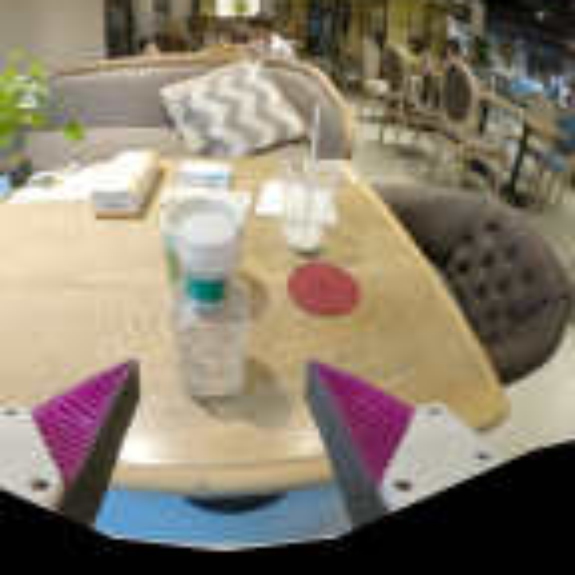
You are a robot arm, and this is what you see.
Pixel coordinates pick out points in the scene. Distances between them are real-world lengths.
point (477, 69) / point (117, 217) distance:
4.81 metres
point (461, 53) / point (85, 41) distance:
4.29 metres
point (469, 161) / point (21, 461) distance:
3.66 metres
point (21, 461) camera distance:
0.06 metres
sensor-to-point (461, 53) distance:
3.22 metres
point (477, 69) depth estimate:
3.36 metres
